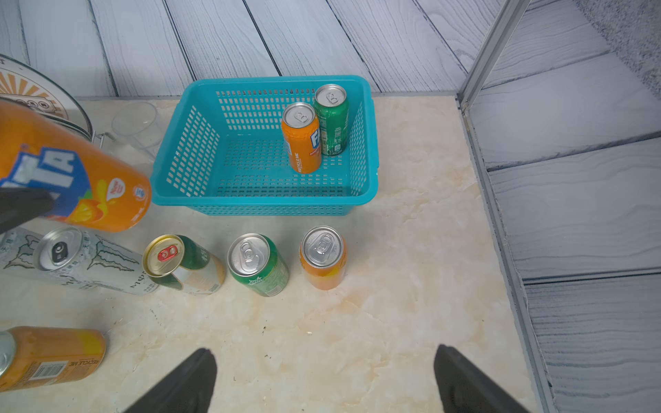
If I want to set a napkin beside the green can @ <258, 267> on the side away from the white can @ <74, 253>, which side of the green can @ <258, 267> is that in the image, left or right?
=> right
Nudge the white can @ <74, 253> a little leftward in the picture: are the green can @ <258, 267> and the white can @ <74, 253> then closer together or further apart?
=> further apart
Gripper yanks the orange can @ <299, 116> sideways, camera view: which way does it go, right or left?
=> right
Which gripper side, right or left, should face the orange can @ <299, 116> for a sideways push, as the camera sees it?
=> left
